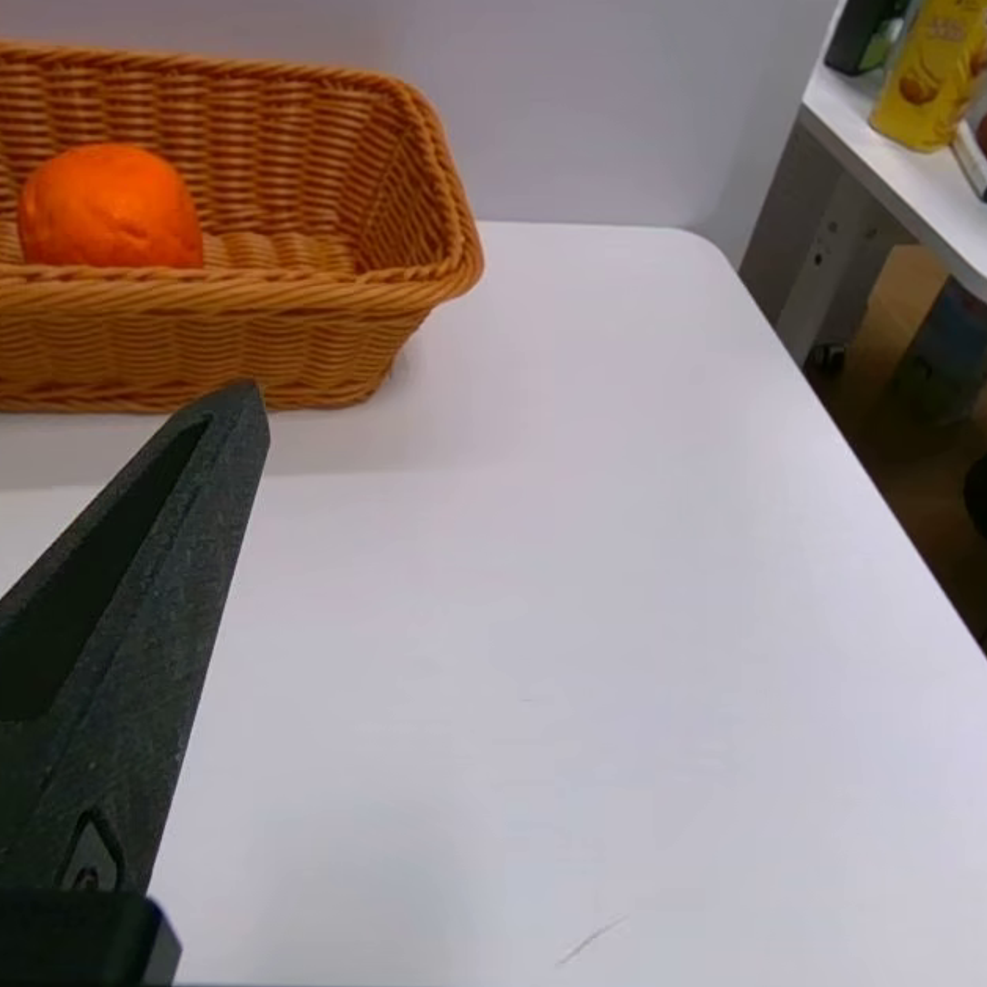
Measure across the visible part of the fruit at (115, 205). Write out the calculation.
Physical size ≈ 6.7 cm
Endpoints: (18, 205), (195, 205)
Apparent size = 195 - 18 = 177 px
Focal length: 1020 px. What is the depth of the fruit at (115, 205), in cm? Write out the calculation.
Distance from the camera = focal length · physical size / apparent size = 1020 · 6.7 / 177 = 38.6 cm
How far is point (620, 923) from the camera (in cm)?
31.1
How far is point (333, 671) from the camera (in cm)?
35.6
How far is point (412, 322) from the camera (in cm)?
40.5
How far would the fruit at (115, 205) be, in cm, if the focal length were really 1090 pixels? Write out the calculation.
Distance from the camera = focal length · physical size / apparent size = 1090 · 6.7 / 177 = 41.3 cm
